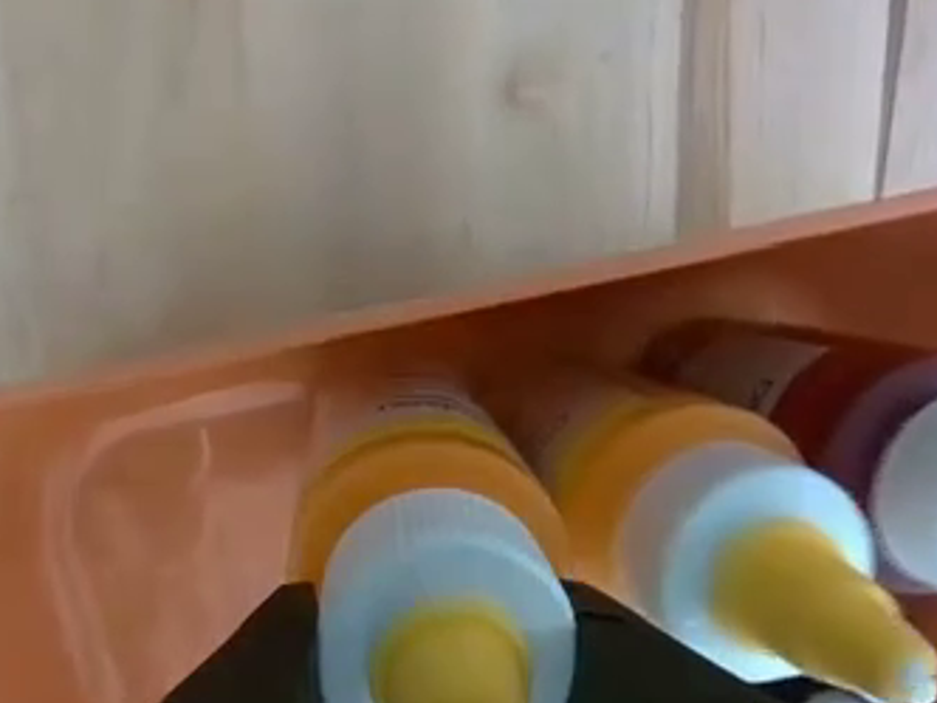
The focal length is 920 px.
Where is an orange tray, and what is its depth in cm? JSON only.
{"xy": [35, 537], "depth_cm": 19.6}
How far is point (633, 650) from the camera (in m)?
0.088
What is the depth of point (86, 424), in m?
0.190
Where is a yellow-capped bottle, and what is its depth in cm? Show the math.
Position in the image: (430, 526)
Endpoints: (321, 628), (565, 599)
Size in the image = √((565 - 321)² + (628 - 599)²) = 246 px
Real size ≈ 2.5 cm
Distance from the camera = focal length · real size / size in the image = 920 · 2.5 / 246 = 9.3 cm
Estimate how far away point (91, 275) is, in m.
0.187
